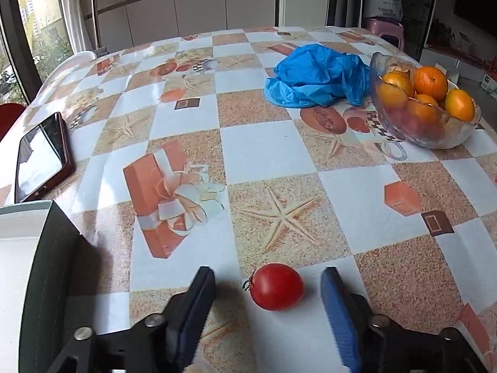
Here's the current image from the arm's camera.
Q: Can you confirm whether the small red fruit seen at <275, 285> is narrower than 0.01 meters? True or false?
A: false
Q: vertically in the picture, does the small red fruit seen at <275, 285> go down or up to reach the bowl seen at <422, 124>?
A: up
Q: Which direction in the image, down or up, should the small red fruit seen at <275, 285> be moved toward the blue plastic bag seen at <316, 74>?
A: up
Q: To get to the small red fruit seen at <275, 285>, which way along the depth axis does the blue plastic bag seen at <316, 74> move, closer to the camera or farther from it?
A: closer
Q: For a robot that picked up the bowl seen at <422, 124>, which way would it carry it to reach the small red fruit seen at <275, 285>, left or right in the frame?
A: left
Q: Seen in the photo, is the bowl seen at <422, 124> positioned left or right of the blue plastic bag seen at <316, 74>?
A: right
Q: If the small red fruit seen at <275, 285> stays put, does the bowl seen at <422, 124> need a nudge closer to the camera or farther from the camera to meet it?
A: closer
